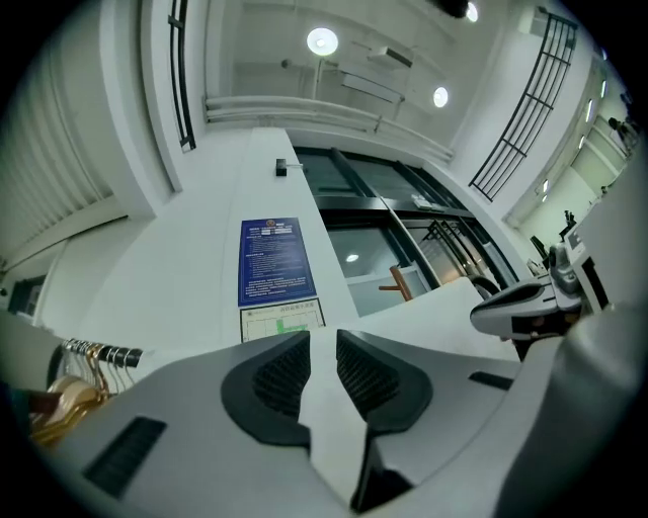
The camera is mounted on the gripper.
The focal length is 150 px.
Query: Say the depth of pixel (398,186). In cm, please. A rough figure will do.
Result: 276
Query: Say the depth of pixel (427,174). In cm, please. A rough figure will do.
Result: 331
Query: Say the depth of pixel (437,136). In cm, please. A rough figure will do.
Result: 278
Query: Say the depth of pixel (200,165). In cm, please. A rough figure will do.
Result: 106
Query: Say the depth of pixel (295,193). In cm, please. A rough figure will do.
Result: 97
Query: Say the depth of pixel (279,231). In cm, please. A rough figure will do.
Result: 75
